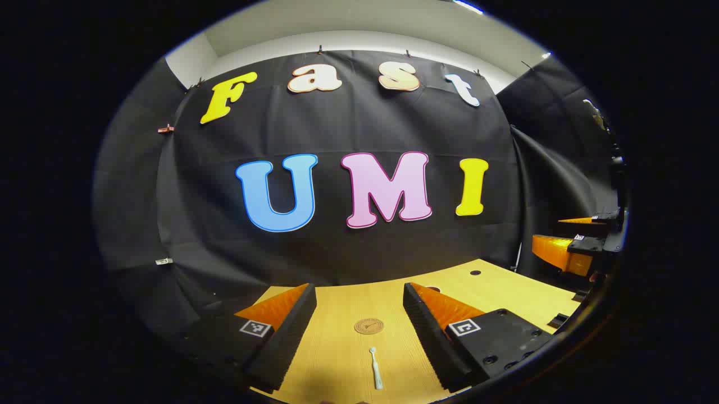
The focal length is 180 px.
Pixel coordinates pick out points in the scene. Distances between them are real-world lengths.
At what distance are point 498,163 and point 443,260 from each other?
65.6 centimetres

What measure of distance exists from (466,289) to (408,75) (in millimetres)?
1151

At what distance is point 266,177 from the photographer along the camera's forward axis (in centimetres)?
62.0

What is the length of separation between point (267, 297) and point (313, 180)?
0.594 metres

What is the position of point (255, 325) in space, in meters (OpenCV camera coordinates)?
(-0.056, 0.074, 0.065)

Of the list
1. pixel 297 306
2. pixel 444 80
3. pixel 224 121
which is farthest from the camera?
pixel 444 80

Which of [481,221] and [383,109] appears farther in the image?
[481,221]

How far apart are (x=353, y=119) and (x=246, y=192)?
54.7cm

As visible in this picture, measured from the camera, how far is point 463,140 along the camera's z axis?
0.701 metres

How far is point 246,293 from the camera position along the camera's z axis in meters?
0.614

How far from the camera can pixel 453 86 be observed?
0.680 metres

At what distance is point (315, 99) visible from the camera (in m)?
0.632

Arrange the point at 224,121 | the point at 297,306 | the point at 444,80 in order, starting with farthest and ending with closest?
1. the point at 444,80
2. the point at 224,121
3. the point at 297,306

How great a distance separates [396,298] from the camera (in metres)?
0.600

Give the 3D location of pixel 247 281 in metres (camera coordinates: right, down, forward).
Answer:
(-0.500, 0.384, 0.635)

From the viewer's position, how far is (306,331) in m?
0.407

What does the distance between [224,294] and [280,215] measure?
1.708 feet

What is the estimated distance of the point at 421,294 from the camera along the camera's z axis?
0.122m

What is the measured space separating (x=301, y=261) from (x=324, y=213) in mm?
251

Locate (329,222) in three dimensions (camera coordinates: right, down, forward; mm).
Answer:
(-111, 69, 676)

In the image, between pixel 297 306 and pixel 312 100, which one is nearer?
pixel 297 306

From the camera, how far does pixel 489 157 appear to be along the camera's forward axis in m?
0.718
